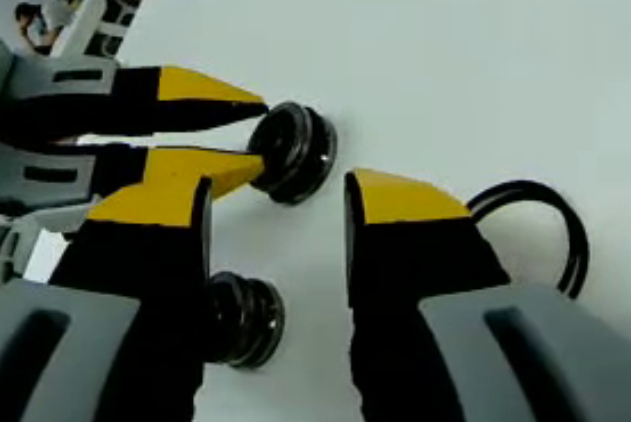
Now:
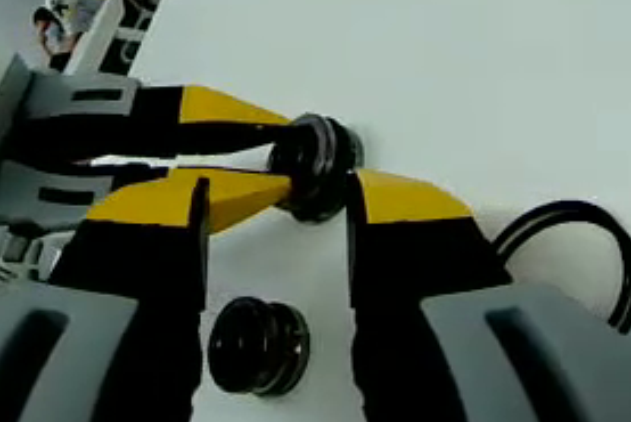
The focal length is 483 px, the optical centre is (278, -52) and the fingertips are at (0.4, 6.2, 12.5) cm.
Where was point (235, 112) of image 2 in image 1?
[212, 91]
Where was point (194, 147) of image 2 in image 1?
[172, 124]
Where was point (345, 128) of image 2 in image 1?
[321, 117]
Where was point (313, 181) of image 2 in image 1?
[289, 164]
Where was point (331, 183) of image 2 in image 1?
[306, 166]
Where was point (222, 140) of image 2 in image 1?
[198, 116]
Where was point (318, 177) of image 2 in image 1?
[294, 161]
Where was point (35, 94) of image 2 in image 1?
[17, 76]
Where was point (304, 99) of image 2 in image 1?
[283, 84]
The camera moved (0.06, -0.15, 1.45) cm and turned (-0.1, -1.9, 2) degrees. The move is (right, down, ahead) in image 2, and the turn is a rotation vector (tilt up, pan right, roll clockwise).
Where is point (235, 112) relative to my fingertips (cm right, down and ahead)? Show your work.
In image 1: (212, 91)
Lens distortion: too large to triangulate
Depth ≈ 18.8 cm
Right of the camera ≈ -1.7 cm
Down from the camera ≈ 6.7 cm
From the fingertips = (right, down, depth) - fingertips = (-1.7, 6.7, 18.8) - (0.4, 6.2, 12.5) = (-2.1, 0.5, 6.3) cm
Would the fingertips close on that exact spot? no
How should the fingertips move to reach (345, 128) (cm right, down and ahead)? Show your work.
In image 1: (321, 117)
Lens distortion: too large to triangulate
Depth ≈ 18.0 cm
Right of the camera ≈ 2.6 cm
Down from the camera ≈ 7.1 cm
From the fingertips = (right, down, depth) - fingertips = (2.6, 7.1, 18.0) - (0.4, 6.2, 12.5) = (2.2, 0.9, 5.5) cm
Would the fingertips close on that exact spot? no
